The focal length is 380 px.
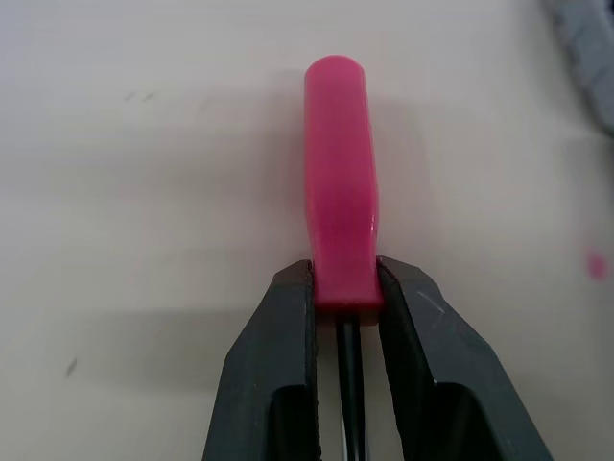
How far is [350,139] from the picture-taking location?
10.2 cm

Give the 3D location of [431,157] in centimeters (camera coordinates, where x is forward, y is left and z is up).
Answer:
(12.2, -3.9, 2.5)

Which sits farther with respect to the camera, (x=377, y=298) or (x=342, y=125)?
(x=342, y=125)

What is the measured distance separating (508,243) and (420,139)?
4.3cm

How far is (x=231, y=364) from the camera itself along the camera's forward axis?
0.207 feet

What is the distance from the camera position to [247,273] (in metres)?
0.10

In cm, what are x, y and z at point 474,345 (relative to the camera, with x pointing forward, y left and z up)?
(6.4, -2.8, -1.9)

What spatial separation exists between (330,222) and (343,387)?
38mm

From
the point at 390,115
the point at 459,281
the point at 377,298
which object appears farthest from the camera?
the point at 390,115

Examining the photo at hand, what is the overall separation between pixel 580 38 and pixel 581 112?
31mm

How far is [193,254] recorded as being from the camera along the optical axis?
104mm

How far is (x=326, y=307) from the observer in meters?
0.08

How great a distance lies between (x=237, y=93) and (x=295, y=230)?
5.4cm

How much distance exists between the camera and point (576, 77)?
14.3cm

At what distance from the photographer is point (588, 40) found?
139 mm

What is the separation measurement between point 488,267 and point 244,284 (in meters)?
0.07

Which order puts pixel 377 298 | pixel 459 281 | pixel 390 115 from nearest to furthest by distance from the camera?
pixel 377 298
pixel 459 281
pixel 390 115

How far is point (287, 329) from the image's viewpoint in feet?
0.22

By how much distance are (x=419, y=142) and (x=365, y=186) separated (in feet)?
0.13

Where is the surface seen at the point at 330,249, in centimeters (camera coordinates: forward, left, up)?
(9.0, -0.5, -0.4)

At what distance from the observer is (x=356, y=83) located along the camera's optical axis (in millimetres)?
112

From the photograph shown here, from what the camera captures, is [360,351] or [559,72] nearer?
[360,351]

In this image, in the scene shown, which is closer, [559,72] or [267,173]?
[267,173]
